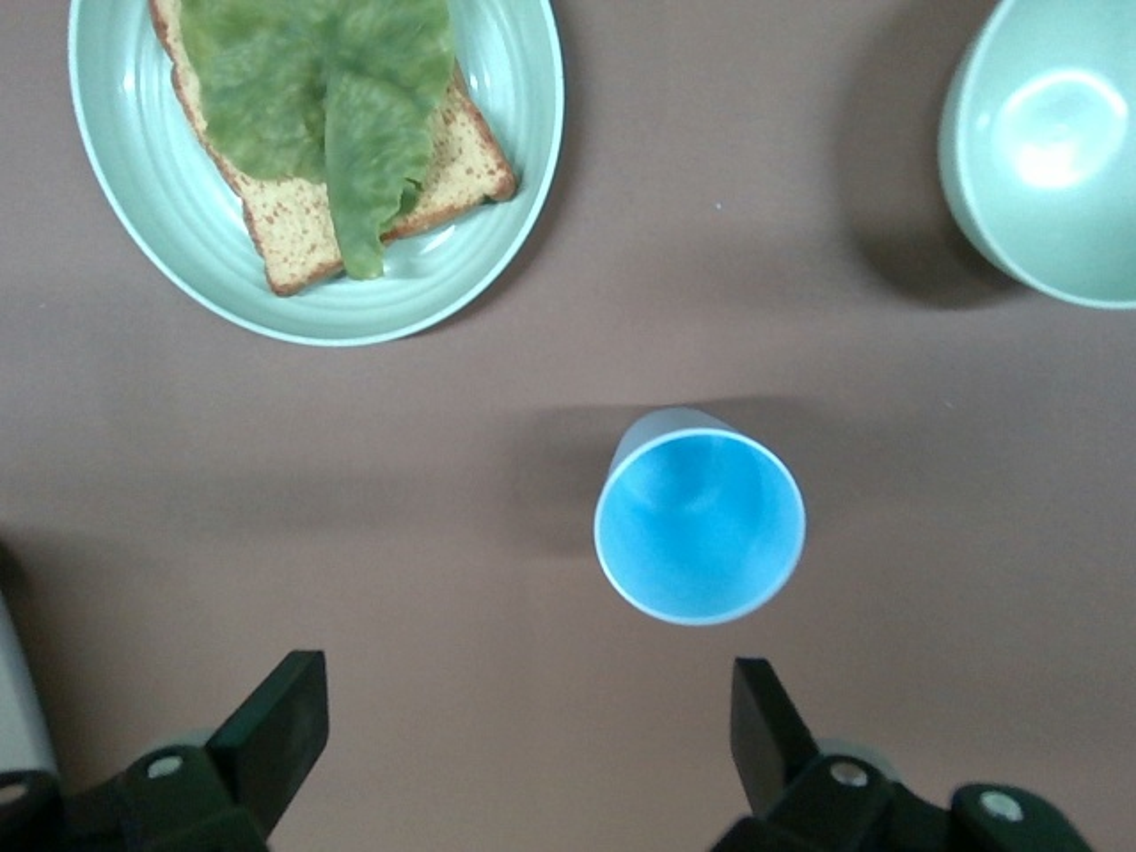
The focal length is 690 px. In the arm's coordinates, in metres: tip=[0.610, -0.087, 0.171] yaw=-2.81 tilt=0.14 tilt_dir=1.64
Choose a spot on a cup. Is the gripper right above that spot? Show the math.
Cup: at (700, 510)
Where the gripper would land: (566, 479)
Gap right in the image ~ 0.066 m
Gap up in the image ~ -0.015 m
Image right, in the arm's axes = (cos(yaw), sin(yaw)) = (cos(-2.81), sin(-2.81)) = (-0.946, -0.326)
Image up, in the arm's axes = (-sin(yaw), cos(yaw)) = (0.326, -0.946)
Move = gap right * image right + gap up * image up = 0.066 * (-0.946, -0.326) + (-0.015) * (0.326, -0.946) = (-0.067, -0.007) m
Target = tip + move = (0.610, -0.087) + (-0.067, -0.007) = (0.543, -0.094) m
Length of the move = sqrt((-0.067)**2 + (-0.007)**2) = 0.067 m
Lined up (within 0.02 m)? 0.067 >= 0.02, so no
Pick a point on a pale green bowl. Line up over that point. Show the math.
Pale green bowl: at (1035, 134)
Where the gripper would land: (566, 479)
Gap right in the image ~ 0.196 m
Gap up in the image ~ 0.151 m
Image right, in the arm's axes = (cos(yaw), sin(yaw)) = (cos(-2.81), sin(-2.81)) = (-0.946, -0.326)
Image up, in the arm's axes = (-sin(yaw), cos(yaw)) = (0.326, -0.946)
Move = gap right * image right + gap up * image up = 0.196 * (-0.946, -0.326) + 0.151 * (0.326, -0.946) = (-0.136, -0.207) m
Target = tip + move = (0.610, -0.087) + (-0.136, -0.207) = (0.474, -0.294) m
Length of the move = sqrt((-0.136)**2 + (-0.207)**2) = 0.248 m
Lined up before moving (within 0.02 m)? 0.248 >= 0.02, so no
